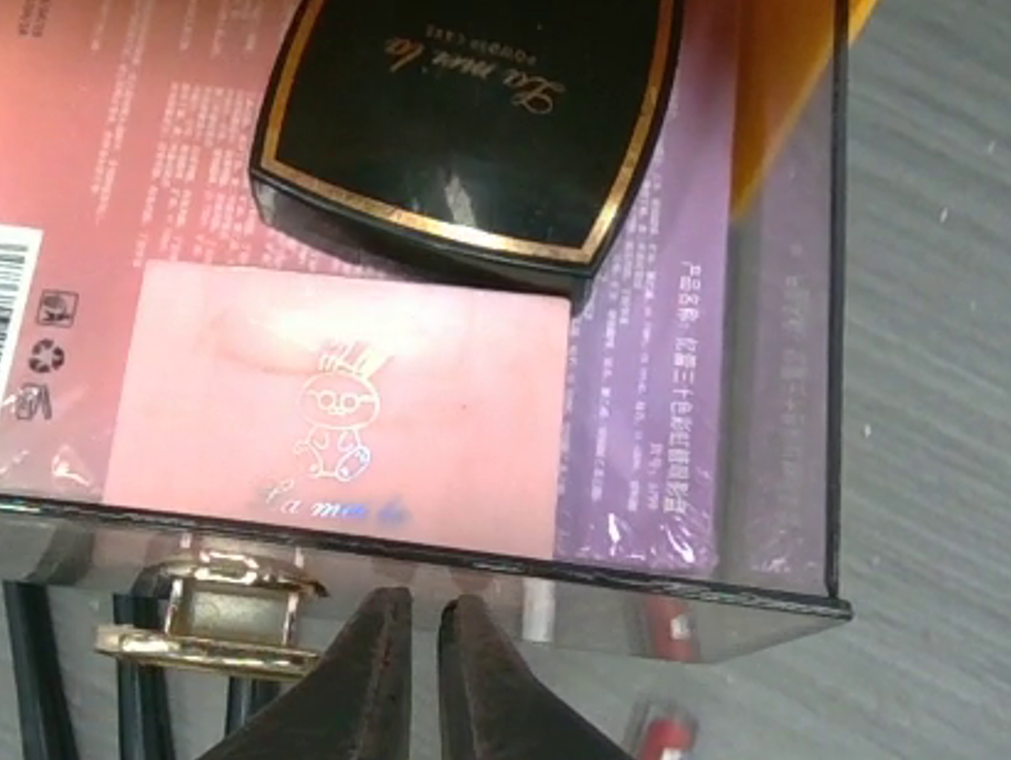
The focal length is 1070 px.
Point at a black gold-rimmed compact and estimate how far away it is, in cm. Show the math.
Location: (472, 77)
Edge pixels: (279, 62), (655, 144)
Apparent size = sqrt((655 - 279)^2 + (144 - 62)^2) = 385 px
Real size ≈ 6.9 cm
Depth = focal length * real size / apparent size = 1070 * 6.9 / 385 = 19.2 cm
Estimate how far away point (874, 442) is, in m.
0.284
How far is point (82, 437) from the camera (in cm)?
18.9
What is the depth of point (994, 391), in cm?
28.8
